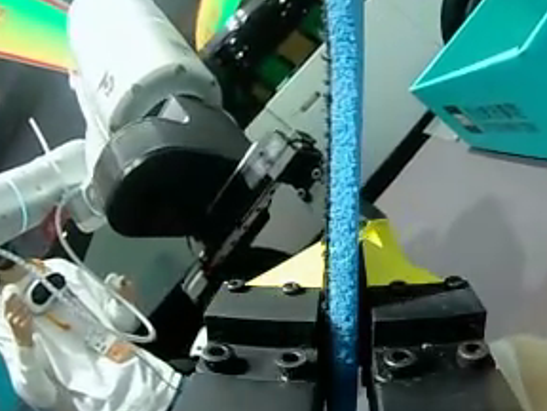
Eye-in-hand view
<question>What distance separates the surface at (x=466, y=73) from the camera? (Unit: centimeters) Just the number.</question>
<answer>33.8</answer>
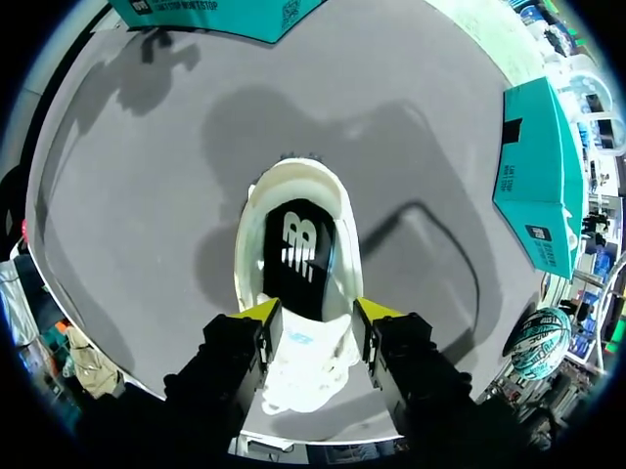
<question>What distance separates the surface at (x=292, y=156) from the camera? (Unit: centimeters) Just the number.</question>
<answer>20.3</answer>
